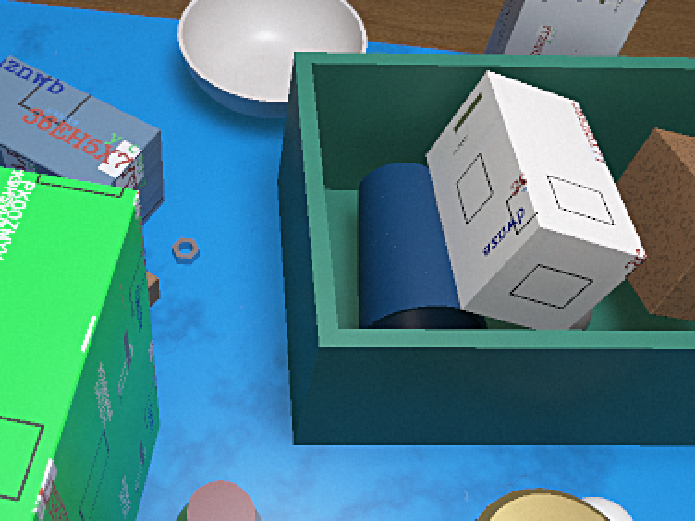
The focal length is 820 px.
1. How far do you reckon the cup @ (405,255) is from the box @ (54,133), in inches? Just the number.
8.9
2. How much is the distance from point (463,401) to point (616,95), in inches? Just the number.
8.9
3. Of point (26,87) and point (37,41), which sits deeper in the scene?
point (37,41)
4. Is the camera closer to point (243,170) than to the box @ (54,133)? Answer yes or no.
no
